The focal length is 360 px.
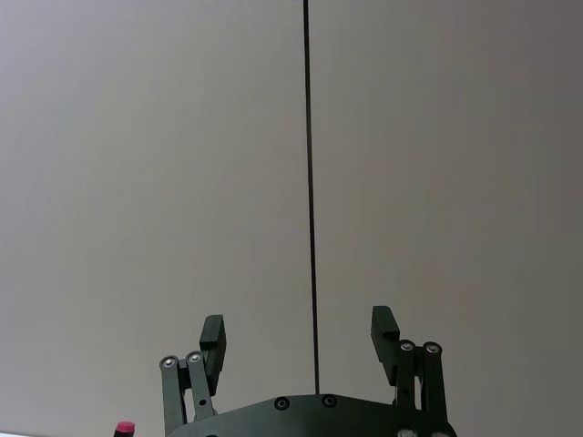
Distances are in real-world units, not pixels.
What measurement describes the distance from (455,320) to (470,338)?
23mm

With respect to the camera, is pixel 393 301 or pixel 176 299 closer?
pixel 393 301

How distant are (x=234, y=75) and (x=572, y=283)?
13.64 inches

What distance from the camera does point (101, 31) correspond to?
340 mm

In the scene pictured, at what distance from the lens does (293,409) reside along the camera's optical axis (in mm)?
111

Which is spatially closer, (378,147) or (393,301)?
(378,147)

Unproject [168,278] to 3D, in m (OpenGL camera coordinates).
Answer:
(-0.132, -0.065, -0.389)

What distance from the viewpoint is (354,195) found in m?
0.327

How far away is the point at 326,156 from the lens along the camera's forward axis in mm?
324

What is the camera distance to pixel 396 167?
1.027 feet

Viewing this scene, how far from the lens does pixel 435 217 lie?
1.035 ft

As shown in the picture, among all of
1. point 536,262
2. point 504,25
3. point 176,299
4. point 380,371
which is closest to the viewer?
point 504,25

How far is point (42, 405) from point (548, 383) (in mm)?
595

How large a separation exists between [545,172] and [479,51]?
11.1cm

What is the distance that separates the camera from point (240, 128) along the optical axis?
1.100 feet

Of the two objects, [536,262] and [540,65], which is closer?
[540,65]

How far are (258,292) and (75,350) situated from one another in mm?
259

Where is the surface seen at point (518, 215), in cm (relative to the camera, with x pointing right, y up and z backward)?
(19.3, 0.3, -30.0)

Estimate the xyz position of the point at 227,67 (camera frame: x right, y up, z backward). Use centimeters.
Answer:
(-5.7, 13.7, -32.5)

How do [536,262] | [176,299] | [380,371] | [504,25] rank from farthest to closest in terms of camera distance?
1. [176,299]
2. [380,371]
3. [536,262]
4. [504,25]

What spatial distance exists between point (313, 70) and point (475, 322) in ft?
0.889

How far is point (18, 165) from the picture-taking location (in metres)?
0.394

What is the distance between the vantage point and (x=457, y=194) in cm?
30.7
